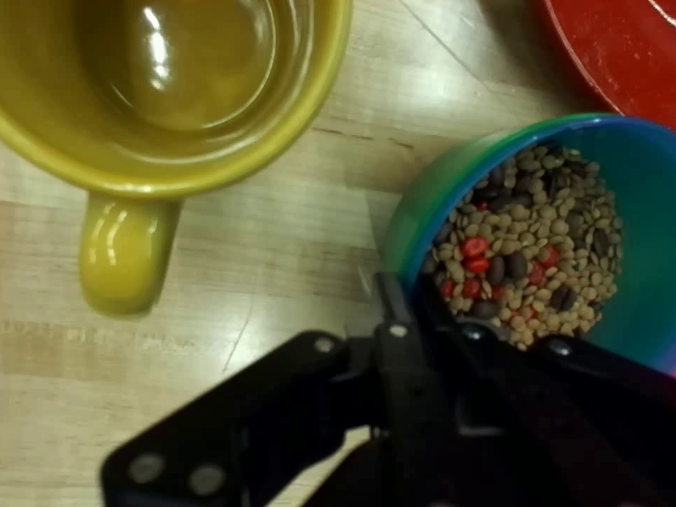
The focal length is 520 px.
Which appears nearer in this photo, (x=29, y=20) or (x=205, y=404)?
(x=205, y=404)

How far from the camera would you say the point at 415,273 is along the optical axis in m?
0.160

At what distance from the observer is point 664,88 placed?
218 mm

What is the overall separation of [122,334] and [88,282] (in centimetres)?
11.5

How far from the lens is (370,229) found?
23.2cm

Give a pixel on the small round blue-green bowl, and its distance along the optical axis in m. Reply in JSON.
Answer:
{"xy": [665, 225], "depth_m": 0.203}

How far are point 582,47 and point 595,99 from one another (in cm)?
2.1

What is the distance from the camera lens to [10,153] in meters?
0.199

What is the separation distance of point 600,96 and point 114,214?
0.602ft

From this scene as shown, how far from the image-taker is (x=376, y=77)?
8.42 inches

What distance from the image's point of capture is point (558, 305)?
0.224 metres

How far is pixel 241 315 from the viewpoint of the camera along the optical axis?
233mm

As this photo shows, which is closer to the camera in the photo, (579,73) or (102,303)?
(102,303)

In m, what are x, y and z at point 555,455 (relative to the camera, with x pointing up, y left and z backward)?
(-0.031, -0.033, -0.081)

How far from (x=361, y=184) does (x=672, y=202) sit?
11.7 centimetres

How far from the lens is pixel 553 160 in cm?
21.0

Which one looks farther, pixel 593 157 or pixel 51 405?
pixel 51 405

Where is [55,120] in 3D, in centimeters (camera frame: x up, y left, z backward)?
(3.3, 7.0, -12.5)
